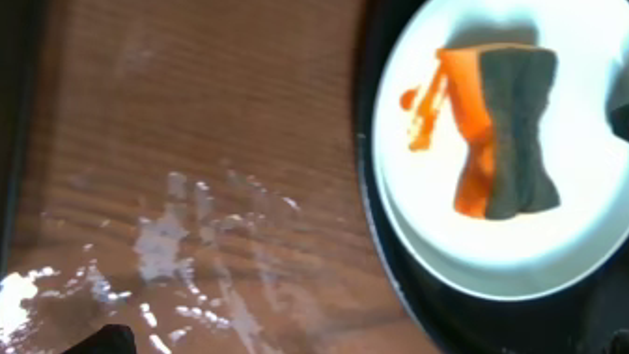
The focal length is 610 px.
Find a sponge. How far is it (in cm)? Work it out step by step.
Pixel: (501, 73)
Endpoints: (496, 46), (513, 216)
Apparent size = sqrt((513 - 496)^2 + (216 - 46)^2) = 171 px
Actual size ≈ 8.7 cm
Distance from the camera = focal length * actual size / apparent size = 610 * 8.7 / 171 = 31.0 cm
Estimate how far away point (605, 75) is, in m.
0.357
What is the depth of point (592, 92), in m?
0.357
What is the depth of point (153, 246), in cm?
28.8
